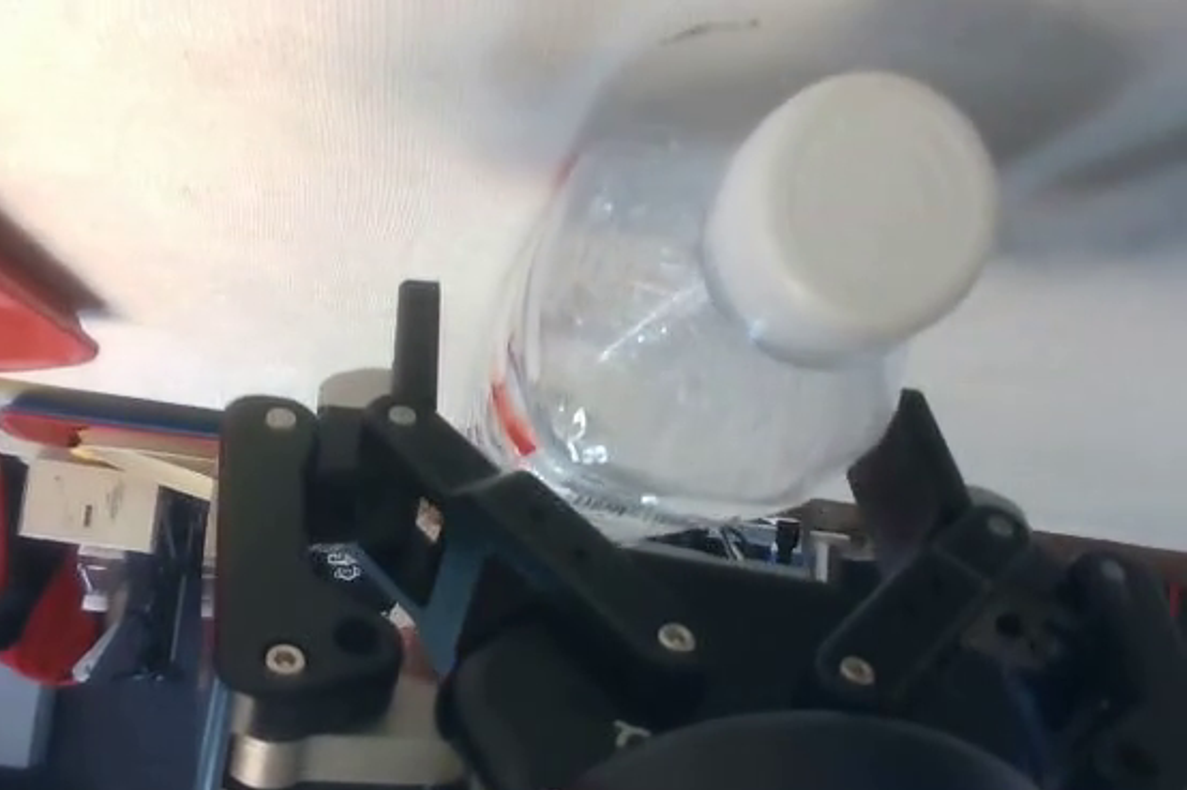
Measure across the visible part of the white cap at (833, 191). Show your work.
True span: about 3.2 cm
Opposite edges: (773, 114), (934, 320)
Span in pixels = sqrt((934 - 773)^2 + (320 - 114)^2) = 261 px
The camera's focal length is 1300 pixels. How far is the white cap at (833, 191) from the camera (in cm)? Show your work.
Depth = focal length * true span / span in pixels = 1300 * 3.2 / 261 = 15.9 cm
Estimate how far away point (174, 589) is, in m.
4.414
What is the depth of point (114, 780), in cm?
442.5
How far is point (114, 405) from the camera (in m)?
1.291
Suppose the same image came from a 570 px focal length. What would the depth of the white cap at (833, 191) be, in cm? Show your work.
Depth = focal length * true span / span in pixels = 570 * 3.2 / 261 = 7.0 cm
